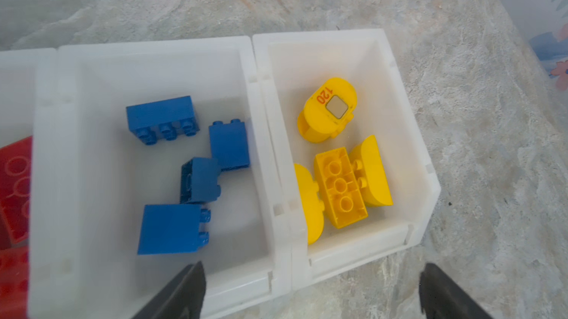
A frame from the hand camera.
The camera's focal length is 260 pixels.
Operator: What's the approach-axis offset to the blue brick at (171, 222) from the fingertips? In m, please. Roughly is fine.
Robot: about 0.08 m
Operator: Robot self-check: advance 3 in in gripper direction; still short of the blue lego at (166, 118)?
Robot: yep
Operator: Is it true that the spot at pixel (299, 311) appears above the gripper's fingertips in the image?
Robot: nope
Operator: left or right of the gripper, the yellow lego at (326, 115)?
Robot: right
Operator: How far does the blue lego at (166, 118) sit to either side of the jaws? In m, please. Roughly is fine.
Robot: left: 0.12 m
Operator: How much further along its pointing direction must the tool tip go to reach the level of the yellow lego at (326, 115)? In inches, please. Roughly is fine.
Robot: about 6 in
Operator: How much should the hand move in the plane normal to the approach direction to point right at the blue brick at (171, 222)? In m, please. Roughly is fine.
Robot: left: 0.10 m and down: 0.05 m
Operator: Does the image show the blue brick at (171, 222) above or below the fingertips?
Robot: above
